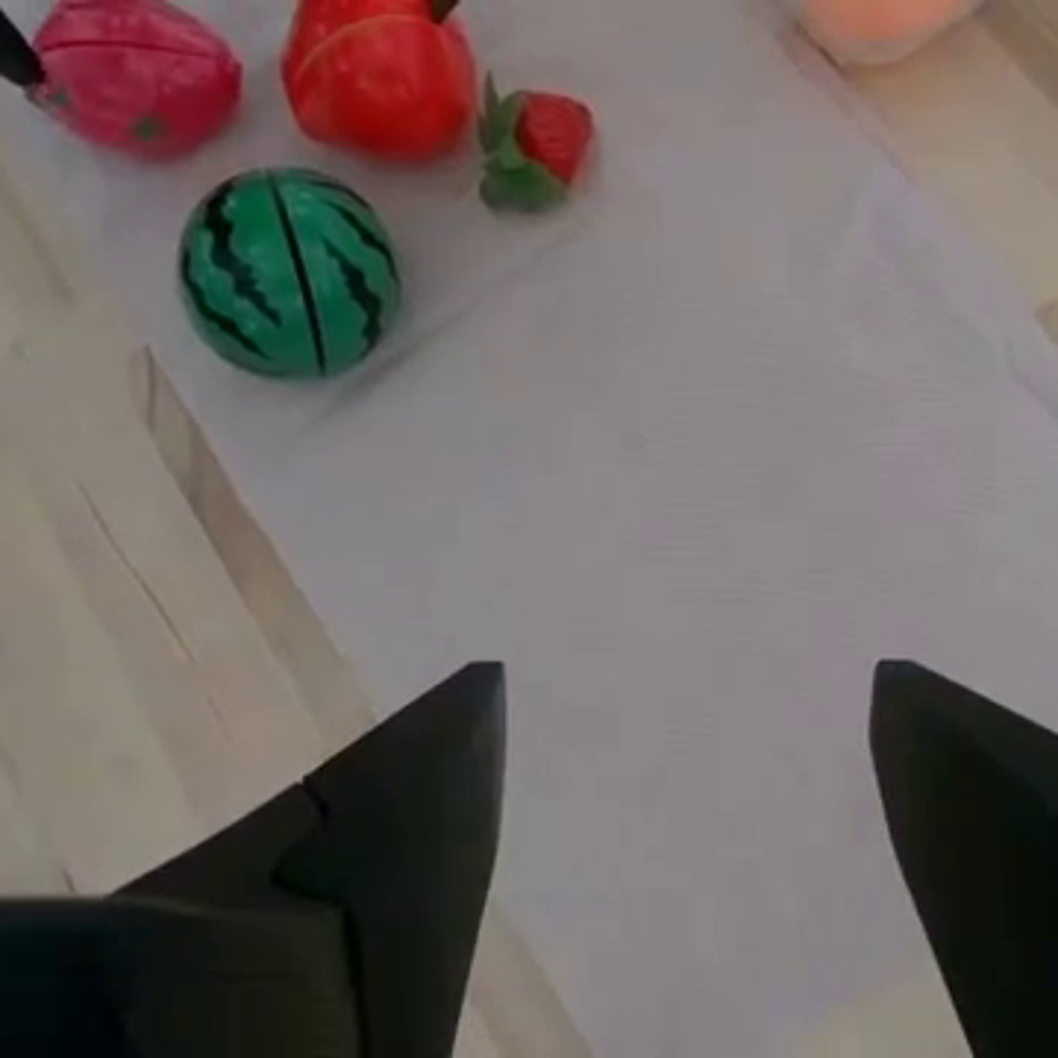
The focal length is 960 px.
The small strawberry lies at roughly 11.3 inches from the camera.
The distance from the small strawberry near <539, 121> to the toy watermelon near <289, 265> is 3.5 inches.
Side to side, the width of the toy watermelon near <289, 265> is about 2.3 inches.
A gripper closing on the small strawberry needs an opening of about 1.3 inches.
